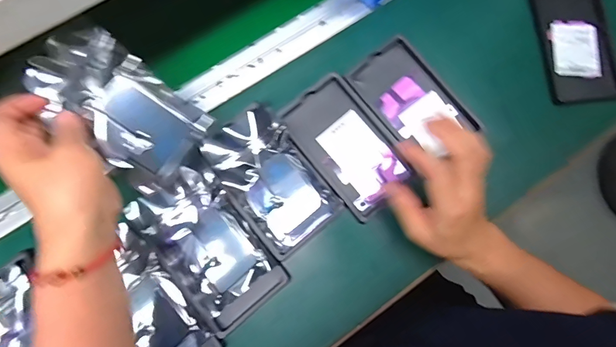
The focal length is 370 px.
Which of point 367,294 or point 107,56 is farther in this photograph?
point 367,294

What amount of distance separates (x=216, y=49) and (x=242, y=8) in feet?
0.221

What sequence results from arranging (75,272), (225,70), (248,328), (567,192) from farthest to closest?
(567,192)
(225,70)
(248,328)
(75,272)

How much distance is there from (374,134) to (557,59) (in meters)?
0.258

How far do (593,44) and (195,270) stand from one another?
1.818 ft

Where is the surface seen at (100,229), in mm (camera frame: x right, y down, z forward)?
(-159, 43, 314)

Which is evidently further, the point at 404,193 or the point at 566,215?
the point at 566,215

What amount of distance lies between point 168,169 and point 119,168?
41 millimetres

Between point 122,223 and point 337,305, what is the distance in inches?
9.62

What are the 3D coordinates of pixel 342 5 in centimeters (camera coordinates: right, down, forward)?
(4.5, -21.7, 46.8)

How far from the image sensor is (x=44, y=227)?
29.6 cm

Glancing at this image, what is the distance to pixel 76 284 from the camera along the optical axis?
298mm

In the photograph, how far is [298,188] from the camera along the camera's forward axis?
1.396 ft

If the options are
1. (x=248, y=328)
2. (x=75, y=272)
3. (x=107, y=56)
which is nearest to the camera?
(x=75, y=272)

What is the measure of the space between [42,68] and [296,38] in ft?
0.845

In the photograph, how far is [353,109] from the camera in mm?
438

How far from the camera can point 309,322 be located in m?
0.430

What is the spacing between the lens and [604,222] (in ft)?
3.722

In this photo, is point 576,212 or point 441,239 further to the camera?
point 576,212

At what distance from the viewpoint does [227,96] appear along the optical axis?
45.3 cm

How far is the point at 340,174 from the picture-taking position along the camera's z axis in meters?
0.433

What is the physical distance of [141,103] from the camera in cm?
35.0

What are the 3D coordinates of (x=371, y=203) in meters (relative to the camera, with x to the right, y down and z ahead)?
(0.072, 0.034, 0.420)
